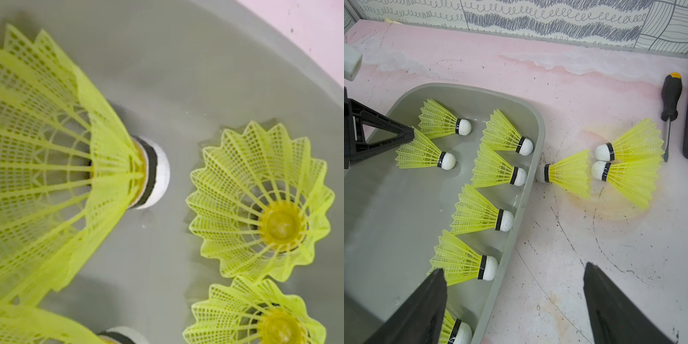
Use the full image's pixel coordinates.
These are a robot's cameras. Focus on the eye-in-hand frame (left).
If I'm looking through this camera, how far away is the surface at (10,184)?
A) 5.7 cm
B) 12.1 cm
=> B
What's the distance to the surface at (74,265) from the camera position?
A) 12.3 cm
B) 26.3 cm
C) 5.7 cm
D) 2.7 cm
=> A
Give the depth of the surface at (280,220) relative to the camera.
A) 94.0 cm
B) 202.7 cm
C) 20.2 cm
D) 43.6 cm
=> C
The surface at (107,268) or the surface at (213,225), which one's closer?
A) the surface at (107,268)
B) the surface at (213,225)
=> A
